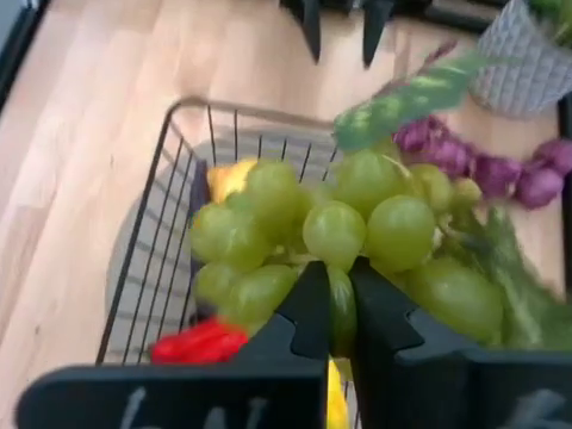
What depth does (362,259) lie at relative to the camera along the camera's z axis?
10.1cm

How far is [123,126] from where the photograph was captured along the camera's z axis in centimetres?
48.3

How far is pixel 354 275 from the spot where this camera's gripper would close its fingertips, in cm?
1.9

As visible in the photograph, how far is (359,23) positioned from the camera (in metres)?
0.563

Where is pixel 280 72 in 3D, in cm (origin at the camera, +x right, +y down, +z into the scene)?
(-0.7, -19.5, 52.6)

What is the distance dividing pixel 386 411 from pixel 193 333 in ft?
1.053

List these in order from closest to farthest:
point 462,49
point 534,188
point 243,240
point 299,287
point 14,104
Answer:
point 299,287 < point 243,240 < point 534,188 < point 14,104 < point 462,49

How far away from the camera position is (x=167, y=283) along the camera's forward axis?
1.407ft

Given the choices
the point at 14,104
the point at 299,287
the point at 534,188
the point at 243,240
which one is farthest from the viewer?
the point at 14,104

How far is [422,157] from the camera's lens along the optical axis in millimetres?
446

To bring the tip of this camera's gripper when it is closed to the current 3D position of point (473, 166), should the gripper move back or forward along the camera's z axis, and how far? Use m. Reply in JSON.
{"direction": "forward", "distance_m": 0.327}

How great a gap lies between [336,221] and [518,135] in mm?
549

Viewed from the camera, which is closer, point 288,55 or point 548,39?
point 548,39

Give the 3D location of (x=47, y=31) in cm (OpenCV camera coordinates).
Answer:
(-31.8, -24.4, 51.5)

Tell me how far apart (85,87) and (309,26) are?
1.029 feet

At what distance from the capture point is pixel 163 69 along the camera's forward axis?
1.678ft

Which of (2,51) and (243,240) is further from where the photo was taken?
(2,51)

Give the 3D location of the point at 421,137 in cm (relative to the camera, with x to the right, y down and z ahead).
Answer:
(16.1, -9.1, 45.2)

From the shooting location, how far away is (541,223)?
1.635 feet

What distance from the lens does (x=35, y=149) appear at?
466 millimetres

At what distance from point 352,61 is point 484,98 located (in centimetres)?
19.3

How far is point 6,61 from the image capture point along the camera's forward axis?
1.595 ft

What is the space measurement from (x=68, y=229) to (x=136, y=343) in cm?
15.3

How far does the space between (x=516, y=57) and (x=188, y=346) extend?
1.630ft

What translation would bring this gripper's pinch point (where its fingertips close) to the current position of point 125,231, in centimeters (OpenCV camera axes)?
(-19.7, 0.2, 33.7)

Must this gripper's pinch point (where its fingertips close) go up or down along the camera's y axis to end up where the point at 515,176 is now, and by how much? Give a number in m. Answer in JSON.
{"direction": "up", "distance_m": 0.060}

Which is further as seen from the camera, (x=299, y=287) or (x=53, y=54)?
(x=53, y=54)
